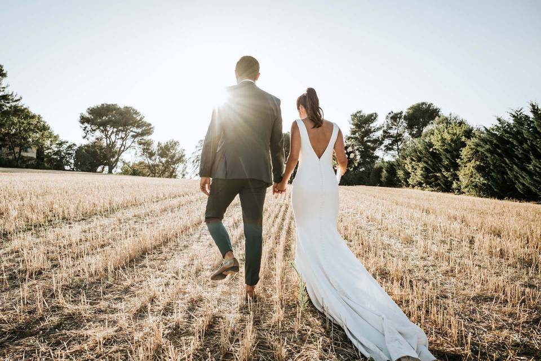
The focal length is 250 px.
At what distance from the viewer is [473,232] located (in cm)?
611

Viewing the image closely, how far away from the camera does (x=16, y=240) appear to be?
14.3ft

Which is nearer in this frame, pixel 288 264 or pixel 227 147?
pixel 227 147

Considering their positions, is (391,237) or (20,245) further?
(391,237)

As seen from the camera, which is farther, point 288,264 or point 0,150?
point 0,150

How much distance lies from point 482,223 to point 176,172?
6157 cm

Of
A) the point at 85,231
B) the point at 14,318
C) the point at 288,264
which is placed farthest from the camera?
the point at 85,231

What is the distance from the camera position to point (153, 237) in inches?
195

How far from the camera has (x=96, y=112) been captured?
4534 centimetres

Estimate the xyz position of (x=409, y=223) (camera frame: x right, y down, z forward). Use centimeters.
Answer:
(400, 122, 730)

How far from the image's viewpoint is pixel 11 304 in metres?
2.53

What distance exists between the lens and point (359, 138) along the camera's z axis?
47812mm

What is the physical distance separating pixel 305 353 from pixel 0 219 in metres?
7.06

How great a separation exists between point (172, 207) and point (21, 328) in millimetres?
6834

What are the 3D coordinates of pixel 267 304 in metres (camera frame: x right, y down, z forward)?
(-0.03, 1.36, 2.78)

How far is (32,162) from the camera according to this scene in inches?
1684

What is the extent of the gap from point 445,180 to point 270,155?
78.3 ft

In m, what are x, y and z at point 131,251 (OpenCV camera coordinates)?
(-2.29, 1.16, 4.18)

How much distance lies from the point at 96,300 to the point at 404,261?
4.46 m

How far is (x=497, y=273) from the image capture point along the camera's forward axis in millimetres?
3826

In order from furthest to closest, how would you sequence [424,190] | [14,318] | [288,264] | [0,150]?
1. [0,150]
2. [424,190]
3. [288,264]
4. [14,318]

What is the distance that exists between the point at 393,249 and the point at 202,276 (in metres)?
3.66

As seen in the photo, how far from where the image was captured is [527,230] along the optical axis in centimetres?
578
